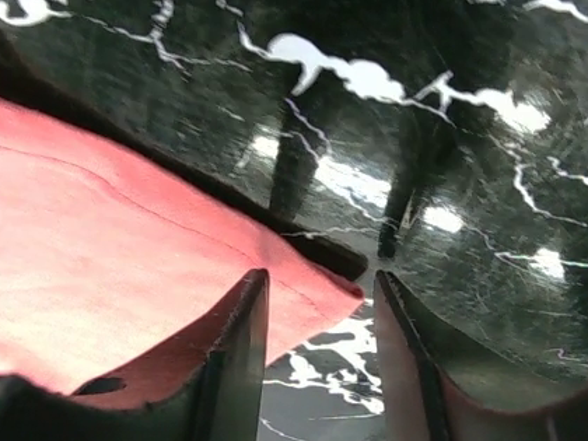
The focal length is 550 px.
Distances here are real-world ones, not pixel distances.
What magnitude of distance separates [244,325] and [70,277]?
0.102 metres

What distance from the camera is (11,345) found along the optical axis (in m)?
0.233

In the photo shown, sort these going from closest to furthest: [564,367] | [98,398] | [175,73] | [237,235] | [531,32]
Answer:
1. [98,398]
2. [531,32]
3. [175,73]
4. [237,235]
5. [564,367]

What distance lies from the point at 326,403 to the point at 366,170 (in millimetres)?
128

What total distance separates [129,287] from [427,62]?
0.407 feet

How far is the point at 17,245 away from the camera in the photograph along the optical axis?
7.01 inches

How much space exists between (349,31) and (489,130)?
0.122 feet

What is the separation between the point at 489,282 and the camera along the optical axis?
15.2 centimetres

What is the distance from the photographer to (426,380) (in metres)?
0.080

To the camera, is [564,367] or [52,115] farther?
[564,367]

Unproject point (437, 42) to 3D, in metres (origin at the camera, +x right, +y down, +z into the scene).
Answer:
(0.028, -0.034, 0.103)

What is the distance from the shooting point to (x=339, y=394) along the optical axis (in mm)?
216

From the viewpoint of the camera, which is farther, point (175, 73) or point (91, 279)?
point (91, 279)

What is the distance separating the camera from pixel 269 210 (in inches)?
5.78

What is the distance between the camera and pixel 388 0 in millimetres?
99

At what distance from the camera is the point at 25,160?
0.148m

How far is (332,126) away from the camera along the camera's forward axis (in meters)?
0.123

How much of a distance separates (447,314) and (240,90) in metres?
0.093

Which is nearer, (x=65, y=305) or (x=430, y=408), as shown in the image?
(x=430, y=408)

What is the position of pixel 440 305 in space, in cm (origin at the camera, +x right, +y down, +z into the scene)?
(4.4, 2.6, 16.3)

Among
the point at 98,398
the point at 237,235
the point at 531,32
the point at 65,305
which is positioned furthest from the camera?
the point at 65,305

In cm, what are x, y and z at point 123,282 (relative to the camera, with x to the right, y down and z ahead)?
(-5.5, 2.0, 18.3)

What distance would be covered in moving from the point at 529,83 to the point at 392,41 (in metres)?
0.029
